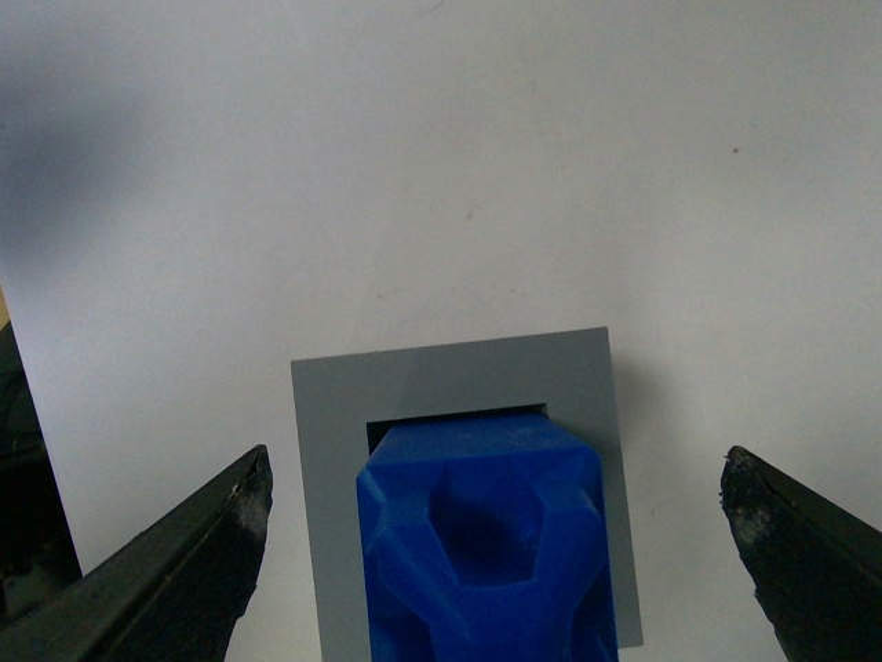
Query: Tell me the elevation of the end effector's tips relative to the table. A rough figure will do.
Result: 13 cm
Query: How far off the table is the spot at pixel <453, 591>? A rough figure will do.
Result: 16 cm
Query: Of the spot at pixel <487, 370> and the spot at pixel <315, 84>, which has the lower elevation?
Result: the spot at pixel <315, 84>
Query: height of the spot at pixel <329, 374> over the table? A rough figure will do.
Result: 8 cm
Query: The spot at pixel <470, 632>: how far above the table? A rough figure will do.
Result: 16 cm
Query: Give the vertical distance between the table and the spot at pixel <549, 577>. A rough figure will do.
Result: 16 cm
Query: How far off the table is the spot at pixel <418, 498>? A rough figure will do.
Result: 14 cm
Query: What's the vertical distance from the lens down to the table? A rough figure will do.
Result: 24 cm
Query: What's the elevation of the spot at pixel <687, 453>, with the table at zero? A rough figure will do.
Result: 0 cm
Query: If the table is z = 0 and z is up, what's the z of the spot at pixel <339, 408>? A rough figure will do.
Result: 8 cm
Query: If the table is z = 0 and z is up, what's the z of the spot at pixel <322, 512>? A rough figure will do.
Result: 8 cm
